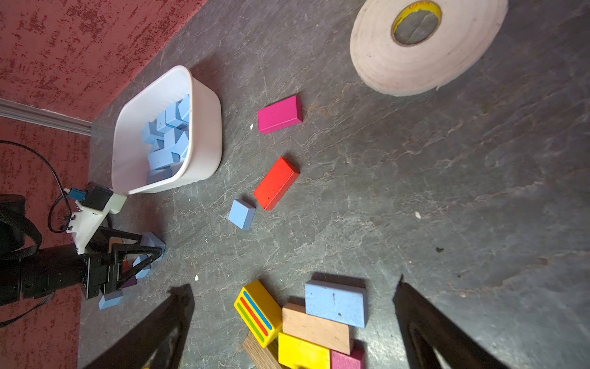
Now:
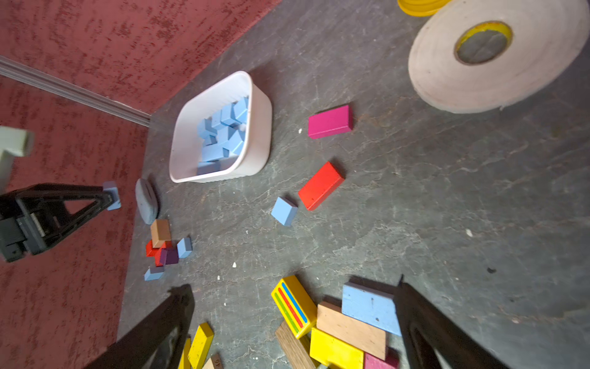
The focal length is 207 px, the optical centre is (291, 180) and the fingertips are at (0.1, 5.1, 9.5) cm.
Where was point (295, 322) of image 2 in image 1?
[260, 330]
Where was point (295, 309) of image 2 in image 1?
[258, 316]
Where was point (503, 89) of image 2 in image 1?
[437, 69]
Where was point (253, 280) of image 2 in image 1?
[217, 292]
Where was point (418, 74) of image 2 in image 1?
[360, 59]
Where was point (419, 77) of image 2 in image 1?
[361, 62]
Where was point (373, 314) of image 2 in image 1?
[336, 310]
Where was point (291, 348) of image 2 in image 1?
[259, 357]
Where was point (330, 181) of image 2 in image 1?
[285, 177]
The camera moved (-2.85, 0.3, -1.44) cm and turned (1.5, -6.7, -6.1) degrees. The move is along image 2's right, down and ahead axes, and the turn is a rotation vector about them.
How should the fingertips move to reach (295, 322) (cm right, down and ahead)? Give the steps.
Same point in image 1: (260, 330)
Lens distortion: small
Without the rotation = (260, 330) rotated by (-1.5, 6.7, 6.1) degrees = (268, 333)
Shift in x = 268 - 295 = -27 px
Pixels from centre = 268 - 291 = -23 px
Depth = (focal length × move right - pixels from centre × move ahead) / shift = (207 × (-2.85) - (-23) × (-1.44)) / (-27) = (-589.95 - 33.12) / (-27) = -623.07 / (-27) = 23.1 cm
Right of the camera ≈ 0.5 cm
Down from the camera ≈ 14.7 cm
From the fingertips = (right, down, depth) - fingertips = (0.5, 14.7, 23.1) - (0.1, 5.1, 9.5) = (0.4, 9.6, 13.6) cm
Would closing now pinch that exact spot? no
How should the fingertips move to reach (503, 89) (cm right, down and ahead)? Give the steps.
Same point in image 1: (437, 69)
Lens distortion: small
Without the rotation = (437, 69) rotated by (-1.5, 6.7, 6.1) degrees = (486, 84)
Shift in x = 486 - 503 = -17 px
Pixels from centre = 486 - 291 = 195 px
Depth = (focal length × move right - pixels from centre × move ahead) / shift = (207 × (-2.85) - 195 × (-1.44)) / (-17) = (-589.95 - (-280.8)) / (-17) = -309.15 / (-17) = 18.2 cm
Right of the camera ≈ 18.7 cm
Down from the camera ≈ -7.5 cm
From the fingertips = (right, down, depth) - fingertips = (18.7, -7.5, 18.2) - (0.1, 5.1, 9.5) = (18.6, -12.6, 8.7) cm
Would closing now pinch that exact spot? no
